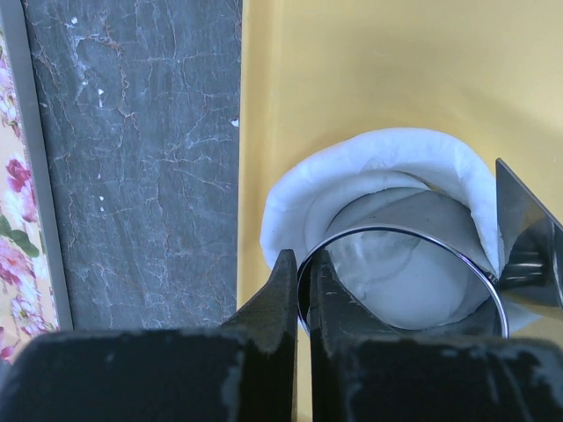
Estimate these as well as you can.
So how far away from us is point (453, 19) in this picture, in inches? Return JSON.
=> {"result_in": 4.5}
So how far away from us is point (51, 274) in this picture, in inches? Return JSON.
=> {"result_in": 10.2}
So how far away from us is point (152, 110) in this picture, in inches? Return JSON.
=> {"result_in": 7.1}
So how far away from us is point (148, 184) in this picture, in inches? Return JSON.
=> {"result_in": 7.9}
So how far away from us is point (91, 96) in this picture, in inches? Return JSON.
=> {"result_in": 7.6}
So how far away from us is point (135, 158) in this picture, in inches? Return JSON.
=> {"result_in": 7.8}
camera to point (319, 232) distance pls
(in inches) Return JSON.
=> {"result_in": 5.7}
